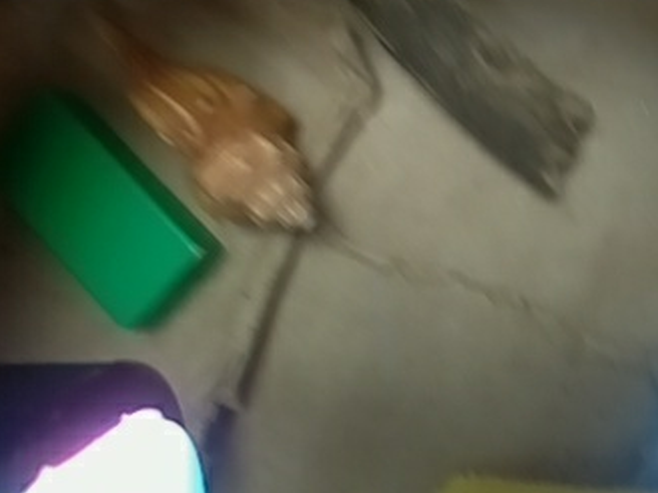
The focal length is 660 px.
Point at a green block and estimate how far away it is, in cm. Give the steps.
Pixel: (131, 243)
Opposite edges: (15, 123), (180, 295)
Size in pixels = √((180 - 15)² + (295 - 123)²) = 238 px
Actual size ≈ 6.3 cm
Depth = focal length · actual size / size in pixels = 660 · 6.3 / 238 = 17.5 cm
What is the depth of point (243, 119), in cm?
15.0
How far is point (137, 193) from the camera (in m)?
0.163
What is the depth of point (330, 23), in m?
0.170
